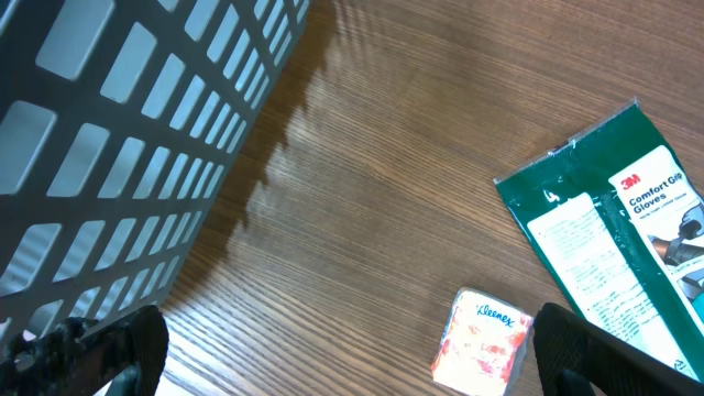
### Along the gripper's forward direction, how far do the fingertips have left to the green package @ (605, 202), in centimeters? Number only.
18.3

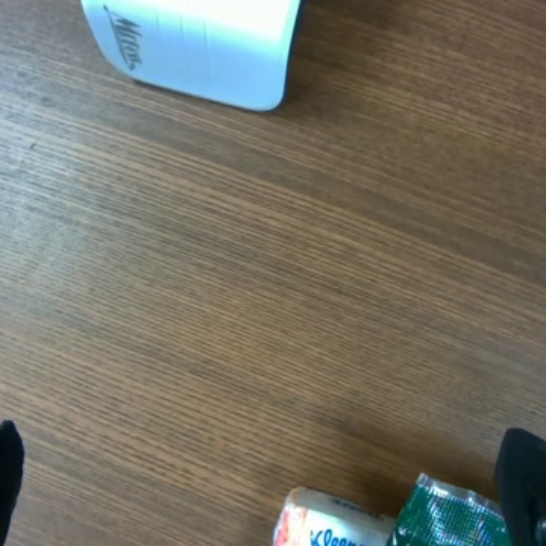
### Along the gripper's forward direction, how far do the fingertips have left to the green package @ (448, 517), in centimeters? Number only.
5.5

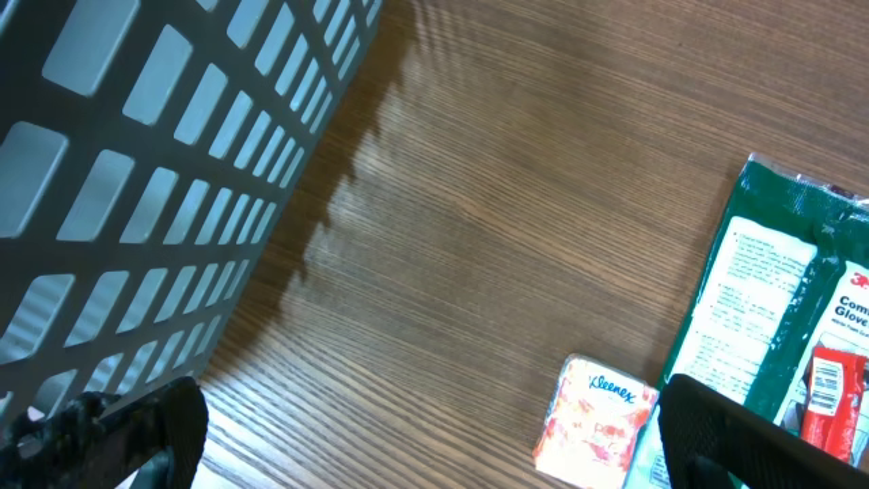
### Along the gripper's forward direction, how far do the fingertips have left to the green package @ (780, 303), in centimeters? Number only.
16.2

